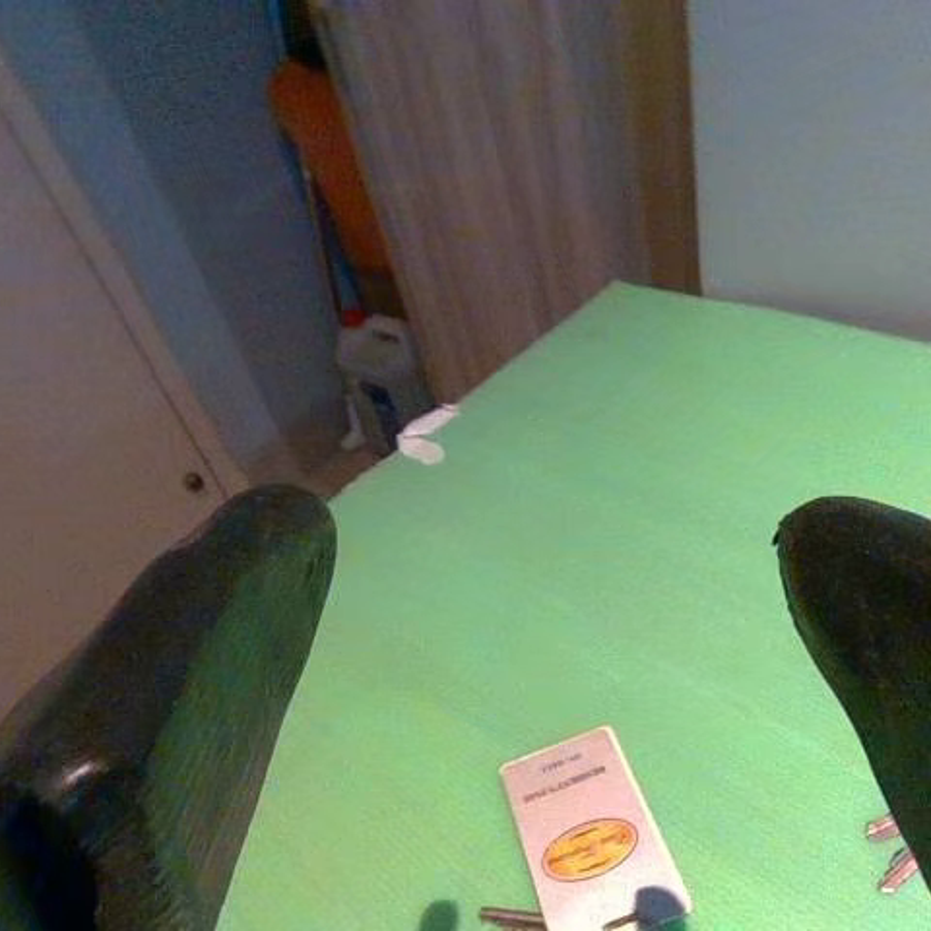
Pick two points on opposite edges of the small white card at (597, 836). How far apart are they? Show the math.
Physical size ~ 5.0 cm
Edge pixels: (528, 864), (651, 816)
Size in pixels = sqrt((651 - 528)**2 + (864 - 816)**2) = 132 px
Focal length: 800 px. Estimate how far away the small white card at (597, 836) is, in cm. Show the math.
Distance from the camera = focal length * physical size / size in pixels = 800 * 5.0 / 132 = 30.3 cm
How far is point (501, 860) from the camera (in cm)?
30.2
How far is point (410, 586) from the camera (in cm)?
43.0
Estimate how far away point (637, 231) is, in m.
0.747
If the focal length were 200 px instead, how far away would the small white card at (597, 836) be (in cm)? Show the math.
Distance from the camera = focal length * physical size / size in pixels = 200 * 5.0 / 132 = 7.6 cm
